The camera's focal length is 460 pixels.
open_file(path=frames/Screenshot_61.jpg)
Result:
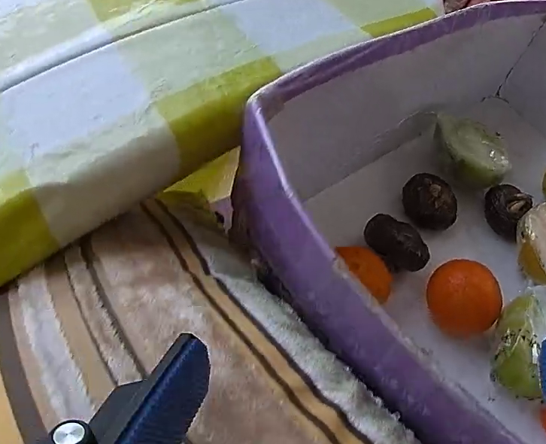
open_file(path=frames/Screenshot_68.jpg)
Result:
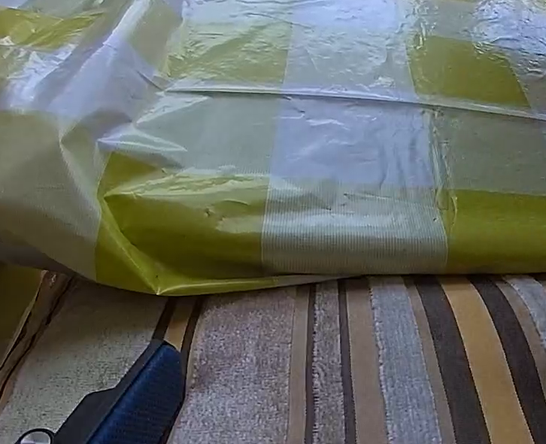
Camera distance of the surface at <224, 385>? 11.6 cm
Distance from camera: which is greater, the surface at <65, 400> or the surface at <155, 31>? The surface at <155, 31>
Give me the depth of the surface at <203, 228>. 14.3 cm
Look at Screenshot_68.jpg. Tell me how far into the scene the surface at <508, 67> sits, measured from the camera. 20.7 cm
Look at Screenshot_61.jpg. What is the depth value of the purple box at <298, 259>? 15.9 cm
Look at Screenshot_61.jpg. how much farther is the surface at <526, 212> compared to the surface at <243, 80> 8.4 cm
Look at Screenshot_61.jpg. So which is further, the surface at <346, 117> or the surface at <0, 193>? The surface at <346, 117>
